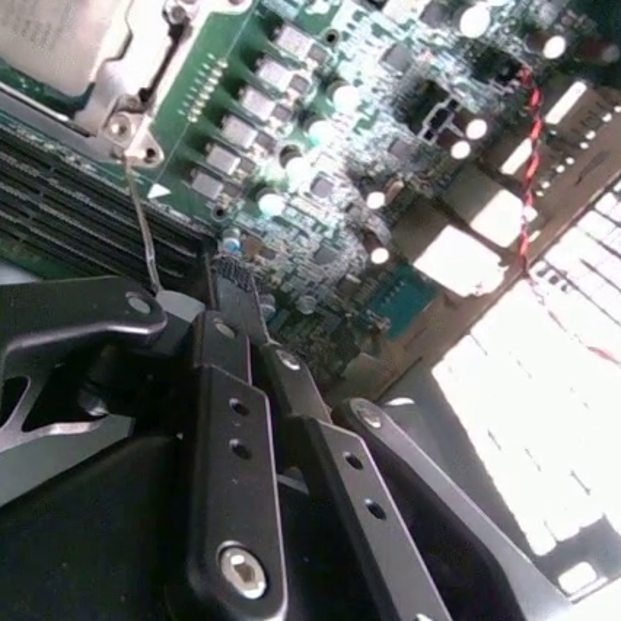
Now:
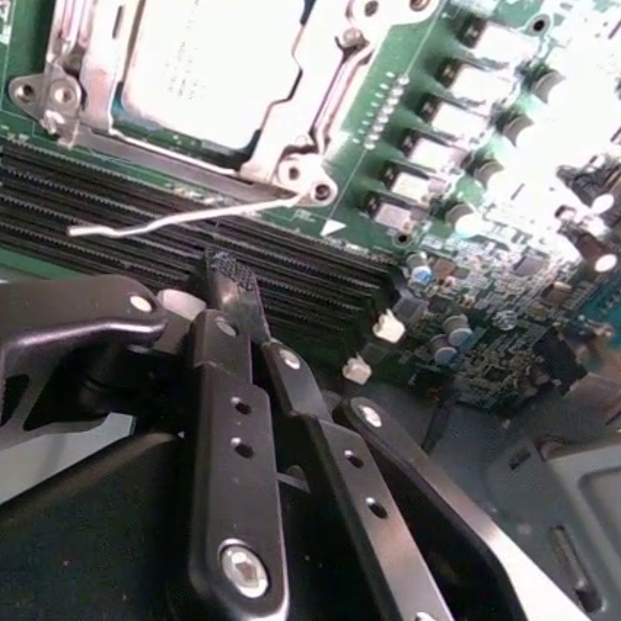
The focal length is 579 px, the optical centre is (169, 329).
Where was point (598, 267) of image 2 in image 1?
[374, 260]
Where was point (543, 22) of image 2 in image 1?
[333, 36]
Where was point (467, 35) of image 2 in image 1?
[274, 34]
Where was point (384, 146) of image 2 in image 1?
[205, 121]
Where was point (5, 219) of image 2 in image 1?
out of view
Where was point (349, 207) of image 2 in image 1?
[173, 174]
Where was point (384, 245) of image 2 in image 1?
[203, 216]
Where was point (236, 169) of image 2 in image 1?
[71, 117]
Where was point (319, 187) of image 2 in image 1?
[149, 150]
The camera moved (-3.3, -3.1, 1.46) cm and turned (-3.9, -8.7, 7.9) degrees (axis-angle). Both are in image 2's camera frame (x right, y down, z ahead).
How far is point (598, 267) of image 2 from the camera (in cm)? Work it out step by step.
Same point in image 1: (374, 260)
Lens distortion: too large to triangulate
Estimated depth ≈ 17.3 cm
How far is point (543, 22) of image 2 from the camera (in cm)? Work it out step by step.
Same point in image 1: (333, 36)
Lens distortion: small
With the camera's turn undone = (333, 36) rotated by (3.9, 8.7, -7.9) degrees = (392, -61)
Parallax in x = 392 - 543 = -151 px
Pixels from centre = 392 - 169 = 223 px
Depth = (focal length * move right - pixels from centre * move ahead) / parallax = (579 * (-3.3) - 223 * 1.46) / (-151) = (-1910.7 - 325.58) / (-151) = -2236.28 / (-151) = 14.8 cm
